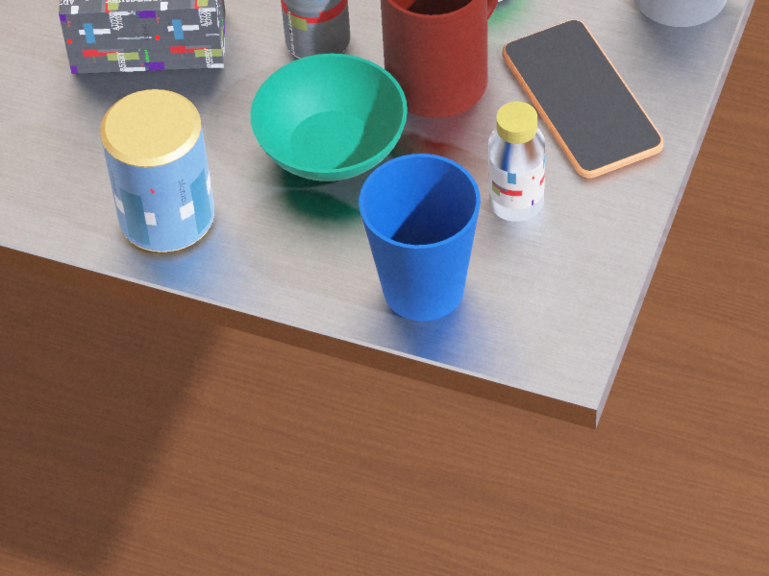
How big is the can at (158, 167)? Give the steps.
Actual size: about 12.5 cm
Edges: (143, 90), (175, 249)
Size in pixels = sqrt((175 - 143)^2 + (249 - 90)^2) = 162 px
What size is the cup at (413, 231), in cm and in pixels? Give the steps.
Actual size: about 12.3 cm
Edges: (398, 314), (428, 155)
Size in pixels = sqrt((428 - 398)^2 + (314 - 155)^2) = 162 px
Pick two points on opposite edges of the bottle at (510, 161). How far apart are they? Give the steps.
Actual size: about 4.1 cm
Edges: (488, 161), (544, 161)
Size in pixels = 544 - 488 = 56 px
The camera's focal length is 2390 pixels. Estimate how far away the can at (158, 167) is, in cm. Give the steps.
Distance = focal length * actual size / size in pixels = 2390 * 12.5 / 162 = 184.4 cm
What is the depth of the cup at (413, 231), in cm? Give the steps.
Distance = focal length * actual size / size in pixels = 2390 * 12.3 / 162 = 181.5 cm
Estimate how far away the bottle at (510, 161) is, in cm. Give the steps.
Distance = focal length * actual size / size in pixels = 2390 * 4.1 / 56 = 175.0 cm
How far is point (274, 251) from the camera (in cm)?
181.0
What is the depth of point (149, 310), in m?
2.594
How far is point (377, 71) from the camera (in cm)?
186.4
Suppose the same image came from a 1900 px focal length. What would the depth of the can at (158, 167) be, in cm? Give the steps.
Distance = focal length * actual size / size in pixels = 1900 * 12.5 / 162 = 146.6 cm
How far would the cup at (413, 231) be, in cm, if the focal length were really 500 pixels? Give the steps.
Distance = focal length * actual size / size in pixels = 500 * 12.3 / 162 = 38.0 cm
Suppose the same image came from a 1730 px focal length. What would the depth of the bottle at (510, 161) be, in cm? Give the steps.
Distance = focal length * actual size / size in pixels = 1730 * 4.1 / 56 = 126.7 cm
